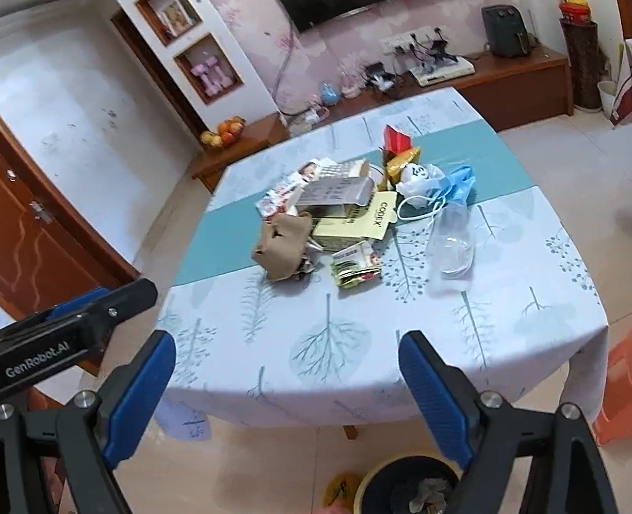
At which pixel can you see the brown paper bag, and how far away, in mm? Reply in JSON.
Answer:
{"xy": [284, 247], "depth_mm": 410}

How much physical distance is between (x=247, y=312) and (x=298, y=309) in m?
0.084

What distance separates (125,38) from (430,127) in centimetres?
348.8

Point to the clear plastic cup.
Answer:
(454, 242)

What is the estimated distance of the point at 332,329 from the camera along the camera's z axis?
36.8 cm

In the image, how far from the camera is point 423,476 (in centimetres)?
65.5

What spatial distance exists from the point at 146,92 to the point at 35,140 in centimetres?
151.5

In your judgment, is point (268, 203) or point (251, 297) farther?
point (268, 203)

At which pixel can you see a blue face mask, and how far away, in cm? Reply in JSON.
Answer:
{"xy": [459, 185], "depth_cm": 37.3}

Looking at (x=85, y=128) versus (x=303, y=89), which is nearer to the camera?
(x=303, y=89)

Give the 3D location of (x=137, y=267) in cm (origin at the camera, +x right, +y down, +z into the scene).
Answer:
(-141.1, 9.2, 221.9)

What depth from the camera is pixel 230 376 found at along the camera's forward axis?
0.381 m

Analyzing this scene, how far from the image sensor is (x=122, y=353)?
63.64 inches

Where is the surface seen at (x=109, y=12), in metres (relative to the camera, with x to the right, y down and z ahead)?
(-2.128, -2.610, 2.037)

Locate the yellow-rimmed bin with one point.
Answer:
(389, 511)

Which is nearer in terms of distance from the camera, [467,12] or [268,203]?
[268,203]

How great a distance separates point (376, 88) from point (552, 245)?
1.628 metres

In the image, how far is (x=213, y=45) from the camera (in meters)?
1.448

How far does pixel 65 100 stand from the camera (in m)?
1.699

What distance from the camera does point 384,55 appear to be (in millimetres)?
1542

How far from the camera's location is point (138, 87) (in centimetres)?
253.7
